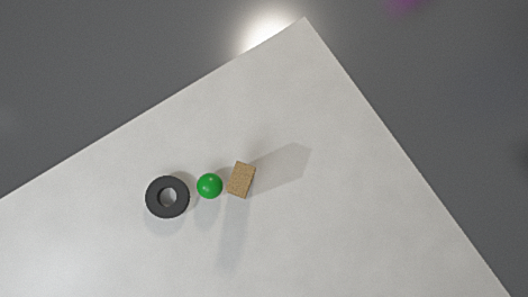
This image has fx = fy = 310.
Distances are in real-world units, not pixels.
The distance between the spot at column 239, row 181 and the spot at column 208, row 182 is 2.4 inches.
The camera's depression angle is 78°.
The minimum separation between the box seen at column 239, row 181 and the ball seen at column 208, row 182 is 0.4 inches.
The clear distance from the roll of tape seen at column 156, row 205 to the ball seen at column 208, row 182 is 0.6 inches.
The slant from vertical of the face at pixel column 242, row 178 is 90°.
